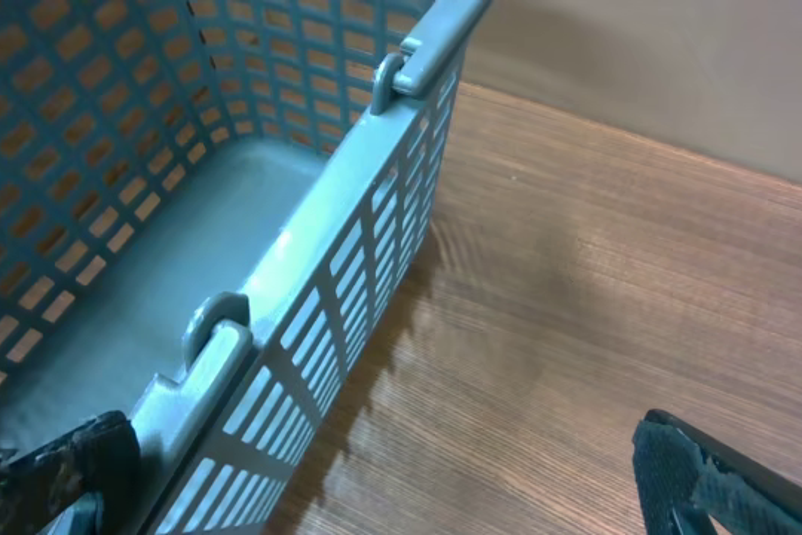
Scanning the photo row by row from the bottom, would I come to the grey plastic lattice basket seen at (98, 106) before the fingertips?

No

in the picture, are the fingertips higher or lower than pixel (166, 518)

Higher

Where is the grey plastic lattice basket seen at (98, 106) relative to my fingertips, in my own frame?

Left 21.3 cm, up 2.5 cm, forward 29.5 cm

